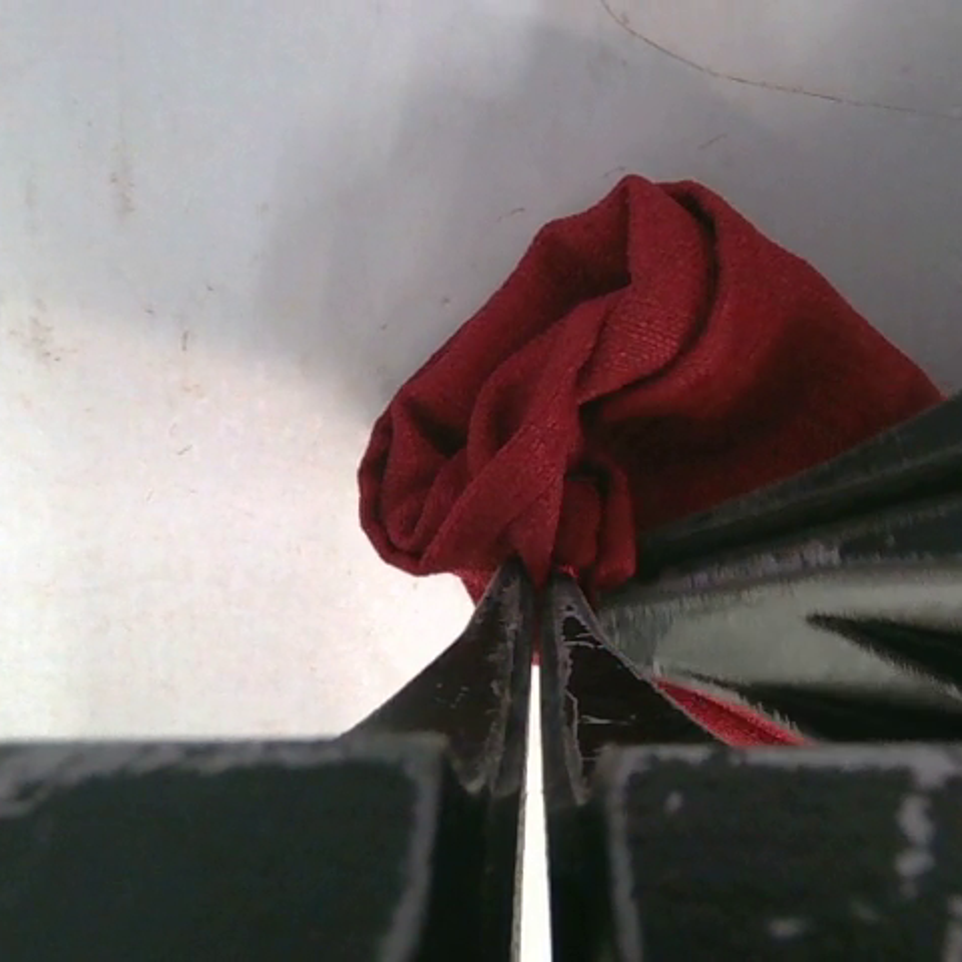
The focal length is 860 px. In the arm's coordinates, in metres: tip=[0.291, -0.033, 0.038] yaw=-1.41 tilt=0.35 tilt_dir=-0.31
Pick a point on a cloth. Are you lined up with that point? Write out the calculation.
Cloth: at (662, 371)
Going straight down, the gripper lands at: (519, 497)
Error right in the image ~ 0.020 m
Error up in the image ~ 0.039 m
Image right, in the arm's axes = (cos(yaw), sin(yaw)) = (cos(-1.41), sin(-1.41)) = (0.160, -0.987)
Image up, in the arm's axes = (-sin(yaw), cos(yaw)) = (0.987, 0.160)
Move = error right * image right + error up * image up = 0.020 * (0.160, -0.987) + 0.039 * (0.987, 0.160) = (0.042, -0.014) m
New position = tip + move = (0.291, -0.033) + (0.042, -0.014) = (0.333, -0.047) m
Length of the move = sqrt(0.042**2 + (-0.014)**2) = 0.044 m
Lined up (within 0.02 m)? 0.044 >= 0.02, so no
